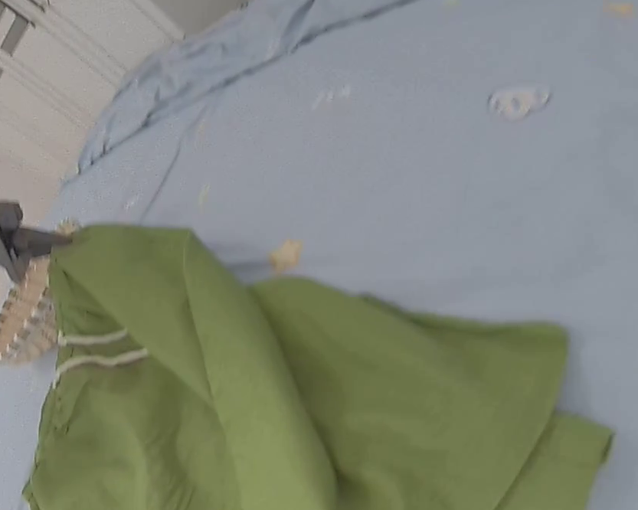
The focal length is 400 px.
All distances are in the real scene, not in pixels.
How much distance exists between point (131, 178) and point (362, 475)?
76.5 cm

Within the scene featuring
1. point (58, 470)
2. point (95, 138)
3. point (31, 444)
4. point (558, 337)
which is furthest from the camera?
point (95, 138)

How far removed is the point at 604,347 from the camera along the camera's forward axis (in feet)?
0.60

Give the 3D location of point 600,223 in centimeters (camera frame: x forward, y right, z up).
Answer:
(22.8, 17.2, 3.0)

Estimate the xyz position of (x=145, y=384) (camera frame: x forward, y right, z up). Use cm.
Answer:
(30.0, -14.6, -10.3)

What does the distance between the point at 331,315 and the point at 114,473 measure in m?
0.22

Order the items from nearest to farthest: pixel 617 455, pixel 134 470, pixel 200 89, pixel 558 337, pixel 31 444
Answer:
pixel 617 455, pixel 558 337, pixel 134 470, pixel 31 444, pixel 200 89

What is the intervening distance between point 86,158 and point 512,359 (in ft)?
4.31

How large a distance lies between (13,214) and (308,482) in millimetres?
465

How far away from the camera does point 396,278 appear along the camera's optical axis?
0.28 m

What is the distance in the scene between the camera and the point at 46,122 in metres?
1.78

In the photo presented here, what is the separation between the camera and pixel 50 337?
489 millimetres

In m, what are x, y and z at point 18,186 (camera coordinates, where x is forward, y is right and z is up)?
(2.181, -1.857, 0.563)

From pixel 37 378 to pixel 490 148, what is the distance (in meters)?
0.68

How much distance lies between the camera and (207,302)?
0.859ft

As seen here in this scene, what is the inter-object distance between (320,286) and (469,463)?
0.14 metres

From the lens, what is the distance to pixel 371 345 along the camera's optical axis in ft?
0.70

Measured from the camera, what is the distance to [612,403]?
0.16 metres

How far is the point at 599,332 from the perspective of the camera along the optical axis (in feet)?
0.62

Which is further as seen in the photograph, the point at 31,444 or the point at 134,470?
the point at 31,444

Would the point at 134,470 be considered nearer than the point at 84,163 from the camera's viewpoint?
Yes

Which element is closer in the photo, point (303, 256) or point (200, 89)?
point (303, 256)

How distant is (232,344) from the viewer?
233 mm
